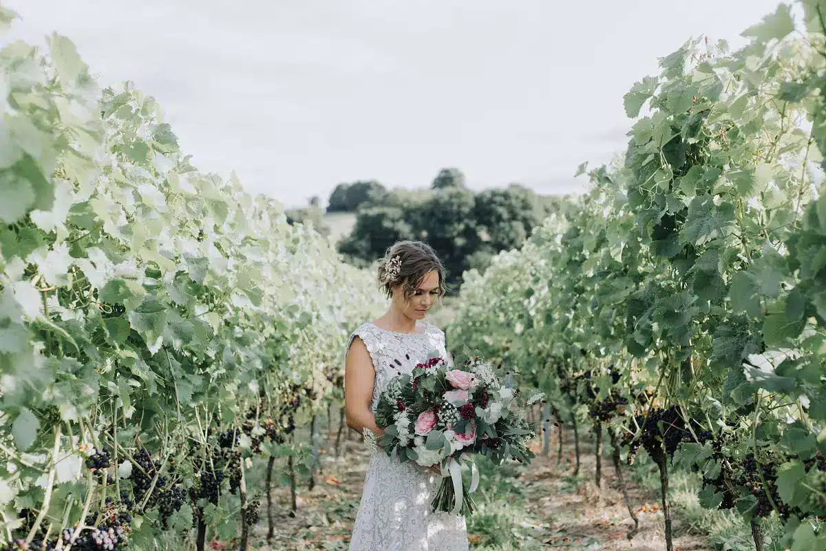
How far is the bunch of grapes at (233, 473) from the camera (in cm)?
369.3
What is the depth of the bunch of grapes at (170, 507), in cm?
263.9
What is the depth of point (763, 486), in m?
2.233
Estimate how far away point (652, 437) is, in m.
3.307
